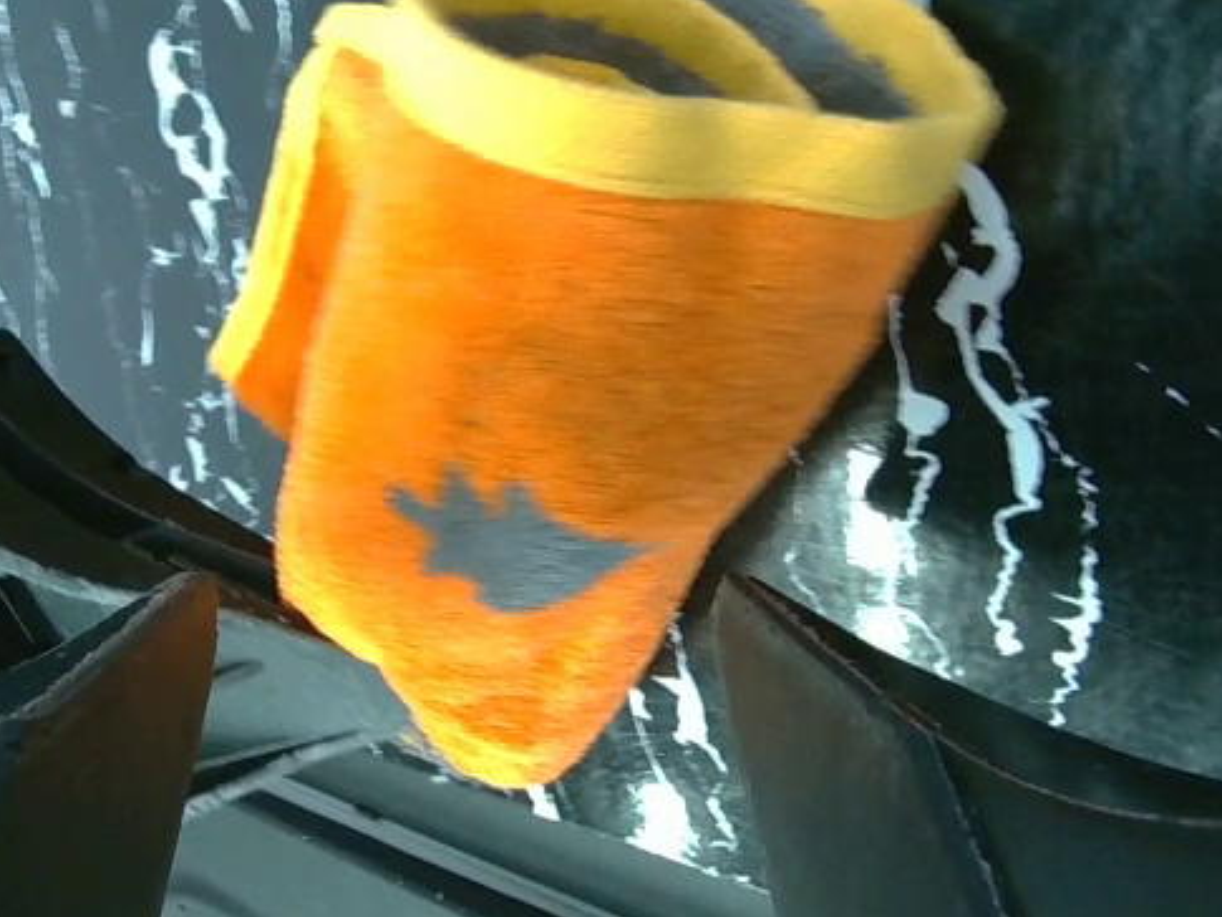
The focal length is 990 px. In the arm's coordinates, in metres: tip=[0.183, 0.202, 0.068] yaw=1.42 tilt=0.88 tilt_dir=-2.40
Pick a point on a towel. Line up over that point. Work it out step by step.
Towel: at (605, 185)
Going straight down, the gripper lands at: (489, 586)
Gap right in the picture ~ 0.025 m
Gap up in the picture ~ 0.062 m
Picture right, in the arm's axes = (cos(yaw), sin(yaw)) = (cos(1.42), sin(1.42)) = (0.150, 0.989)
Picture up, in the arm's axes = (-sin(yaw), cos(yaw)) = (-0.989, 0.150)
Move = gap right * picture right + gap up * picture up = 0.025 * (0.150, 0.989) + 0.062 * (-0.989, 0.150) = (-0.058, 0.034) m
New position = tip + move = (0.183, 0.202) + (-0.058, 0.034) = (0.125, 0.236) m
Length of the move = sqrt((-0.058)**2 + 0.034**2) = 0.067 m
Lined up to begin with (within 0.02 m)? 0.067 >= 0.02, so no
